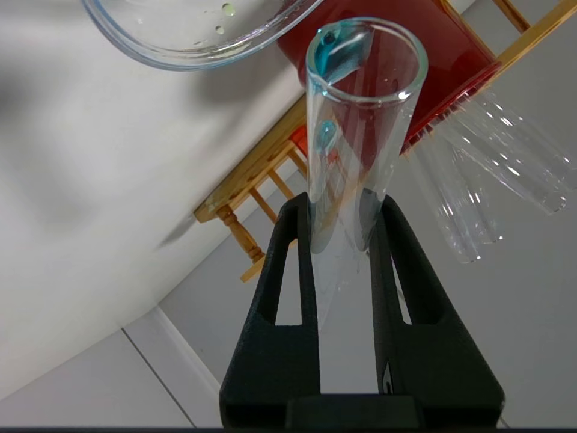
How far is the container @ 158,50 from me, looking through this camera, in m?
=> 0.100
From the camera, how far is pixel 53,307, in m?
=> 0.339
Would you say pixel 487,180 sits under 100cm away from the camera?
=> yes
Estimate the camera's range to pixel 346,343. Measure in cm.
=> 59.7
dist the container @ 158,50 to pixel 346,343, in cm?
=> 56.4
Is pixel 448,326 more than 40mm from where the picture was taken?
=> yes
